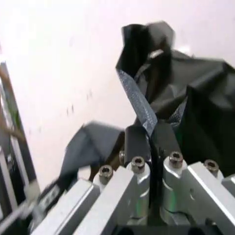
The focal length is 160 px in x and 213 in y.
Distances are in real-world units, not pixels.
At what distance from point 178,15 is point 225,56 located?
0.154m

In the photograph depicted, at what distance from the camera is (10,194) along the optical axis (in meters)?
1.115

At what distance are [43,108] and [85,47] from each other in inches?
12.02

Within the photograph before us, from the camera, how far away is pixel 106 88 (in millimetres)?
575

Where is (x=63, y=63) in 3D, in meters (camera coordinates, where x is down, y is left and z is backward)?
(-0.163, 0.218, -0.660)

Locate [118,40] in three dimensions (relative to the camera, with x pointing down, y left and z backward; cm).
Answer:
(-19.5, -0.3, -53.4)

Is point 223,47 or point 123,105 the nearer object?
point 223,47

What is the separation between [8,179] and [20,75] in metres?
0.652

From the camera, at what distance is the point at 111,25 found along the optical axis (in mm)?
542

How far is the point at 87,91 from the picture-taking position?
616mm

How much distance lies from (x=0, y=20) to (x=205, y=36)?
3.004ft

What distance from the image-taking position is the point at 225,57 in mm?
394

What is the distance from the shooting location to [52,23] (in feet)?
2.180

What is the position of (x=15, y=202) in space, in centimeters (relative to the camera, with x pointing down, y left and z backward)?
(43.7, 69.6, -113.0)

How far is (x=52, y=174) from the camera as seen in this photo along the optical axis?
0.758 m

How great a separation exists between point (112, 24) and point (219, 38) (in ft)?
1.079

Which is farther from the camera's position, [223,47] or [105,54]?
[105,54]

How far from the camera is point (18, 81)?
79.6 cm

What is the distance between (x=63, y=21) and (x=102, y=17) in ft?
0.593

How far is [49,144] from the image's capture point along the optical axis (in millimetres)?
746

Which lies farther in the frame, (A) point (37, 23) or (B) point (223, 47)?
(A) point (37, 23)
